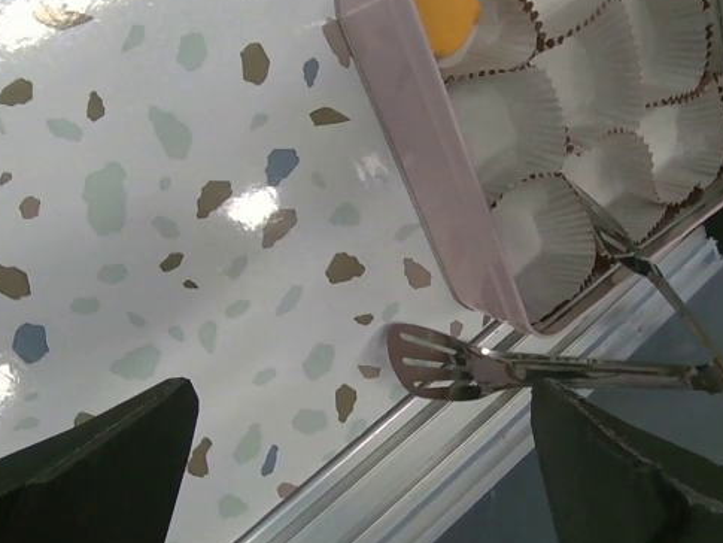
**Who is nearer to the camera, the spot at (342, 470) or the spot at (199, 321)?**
spot at (199, 321)

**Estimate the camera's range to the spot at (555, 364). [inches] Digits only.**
13.1

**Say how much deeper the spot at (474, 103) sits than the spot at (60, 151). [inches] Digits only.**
2.3

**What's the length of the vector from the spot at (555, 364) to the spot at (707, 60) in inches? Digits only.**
7.4

